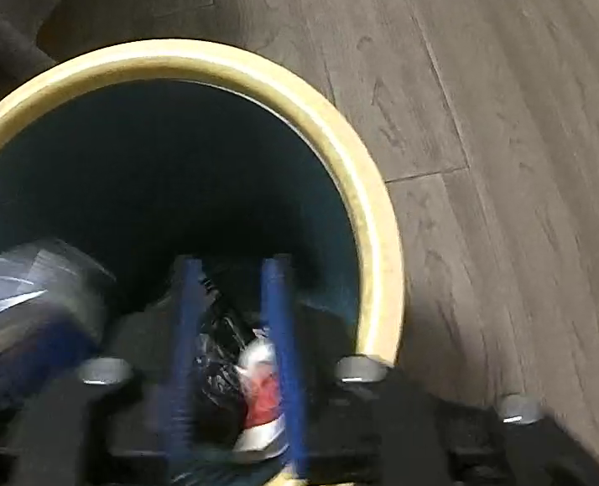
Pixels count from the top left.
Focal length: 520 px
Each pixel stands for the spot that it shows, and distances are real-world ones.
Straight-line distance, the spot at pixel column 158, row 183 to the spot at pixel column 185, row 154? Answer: around 3.8 centimeters
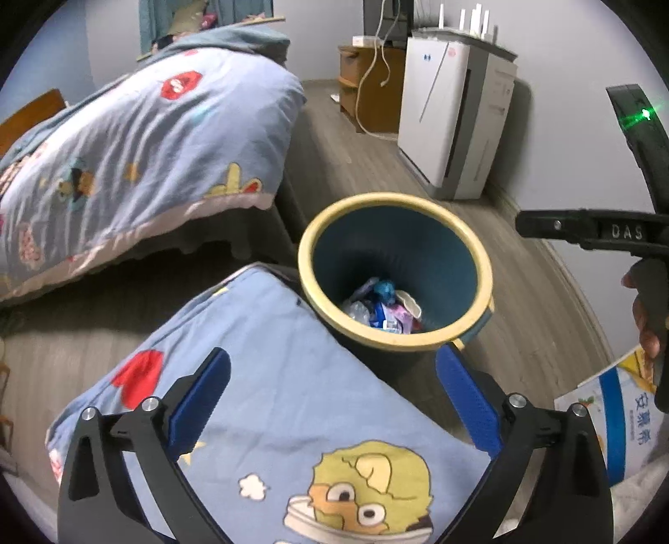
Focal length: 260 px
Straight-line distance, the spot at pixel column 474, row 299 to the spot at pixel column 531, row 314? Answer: around 46.2 centimeters
